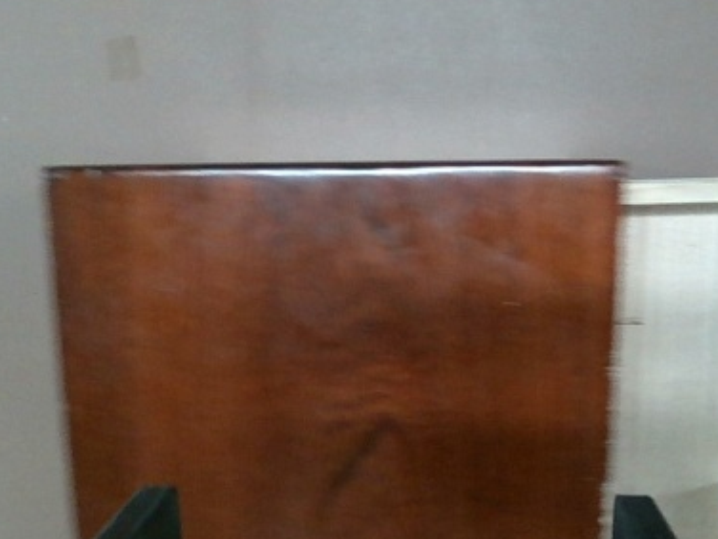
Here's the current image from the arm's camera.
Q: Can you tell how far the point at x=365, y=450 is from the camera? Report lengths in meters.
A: 0.336 m.
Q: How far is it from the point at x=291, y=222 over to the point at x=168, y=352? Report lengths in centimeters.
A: 8.4 cm.
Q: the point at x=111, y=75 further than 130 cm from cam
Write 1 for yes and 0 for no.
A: 0
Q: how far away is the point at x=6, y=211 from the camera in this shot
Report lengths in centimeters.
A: 56.8 cm.
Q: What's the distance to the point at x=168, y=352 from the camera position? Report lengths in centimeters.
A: 34.2 cm.
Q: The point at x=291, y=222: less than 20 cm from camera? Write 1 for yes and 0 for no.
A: 0
